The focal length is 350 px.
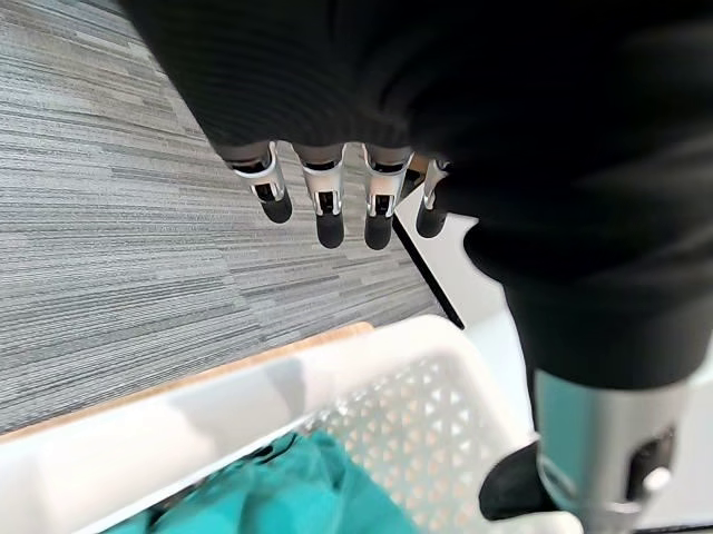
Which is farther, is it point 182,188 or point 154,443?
point 182,188

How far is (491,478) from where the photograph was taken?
0.098 metres

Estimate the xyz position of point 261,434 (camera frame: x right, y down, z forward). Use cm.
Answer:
(-3.8, 5.4, 12.7)

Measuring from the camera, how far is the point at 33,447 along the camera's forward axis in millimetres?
85

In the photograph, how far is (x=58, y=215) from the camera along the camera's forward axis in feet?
1.863

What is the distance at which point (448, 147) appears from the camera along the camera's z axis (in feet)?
0.193

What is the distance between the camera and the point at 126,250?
61.6cm

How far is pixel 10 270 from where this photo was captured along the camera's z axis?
0.494 meters

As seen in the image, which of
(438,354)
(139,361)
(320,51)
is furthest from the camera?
(139,361)

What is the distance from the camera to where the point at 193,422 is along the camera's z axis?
0.384ft

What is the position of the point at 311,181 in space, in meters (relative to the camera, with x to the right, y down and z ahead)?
(-0.022, -0.043, 0.140)

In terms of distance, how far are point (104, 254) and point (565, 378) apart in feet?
2.347

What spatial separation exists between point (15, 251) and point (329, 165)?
2.074ft

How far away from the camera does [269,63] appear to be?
0.059m

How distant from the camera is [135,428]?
107 millimetres

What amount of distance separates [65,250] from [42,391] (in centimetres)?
21.8

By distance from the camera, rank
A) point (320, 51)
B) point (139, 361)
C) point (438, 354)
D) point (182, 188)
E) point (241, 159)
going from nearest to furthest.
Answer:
point (320, 51)
point (241, 159)
point (438, 354)
point (139, 361)
point (182, 188)

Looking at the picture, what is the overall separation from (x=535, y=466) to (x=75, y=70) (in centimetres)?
99.9

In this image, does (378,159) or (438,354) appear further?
(438,354)

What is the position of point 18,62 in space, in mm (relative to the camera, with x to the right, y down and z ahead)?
(-641, -418, 624)

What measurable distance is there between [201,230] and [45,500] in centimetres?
72.3

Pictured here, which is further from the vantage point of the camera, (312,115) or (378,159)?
(378,159)

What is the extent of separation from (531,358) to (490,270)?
2.0 centimetres
